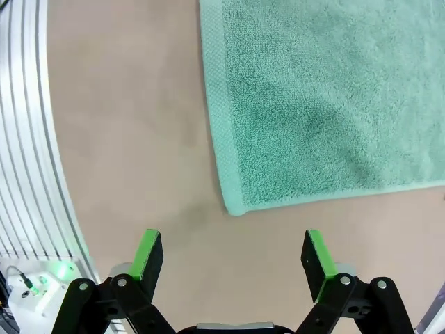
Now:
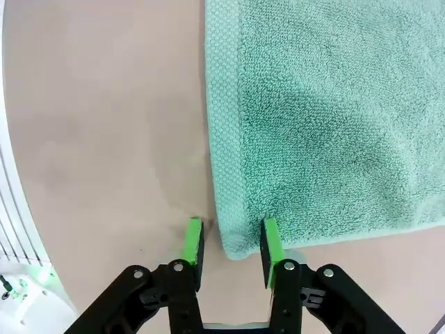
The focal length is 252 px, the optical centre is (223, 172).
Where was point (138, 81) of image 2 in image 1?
[157, 84]
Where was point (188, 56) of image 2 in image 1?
[191, 65]
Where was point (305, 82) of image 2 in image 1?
[273, 76]
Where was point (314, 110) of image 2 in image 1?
[281, 95]
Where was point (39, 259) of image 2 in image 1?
[58, 255]
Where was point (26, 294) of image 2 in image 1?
[46, 290]
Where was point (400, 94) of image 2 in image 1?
[351, 78]
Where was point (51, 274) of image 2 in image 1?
[70, 268]
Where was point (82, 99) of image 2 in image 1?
[116, 98]
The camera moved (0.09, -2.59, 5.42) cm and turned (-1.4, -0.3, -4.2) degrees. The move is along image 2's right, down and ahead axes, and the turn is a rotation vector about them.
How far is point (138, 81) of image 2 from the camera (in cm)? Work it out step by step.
In image 1: (157, 84)
Lens distortion: too large to triangulate
Depth by eye ≈ 11.9 cm
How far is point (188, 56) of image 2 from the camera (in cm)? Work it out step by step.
In image 1: (191, 65)
Lens distortion: too large to triangulate
Depth by eye ≈ 11.7 cm
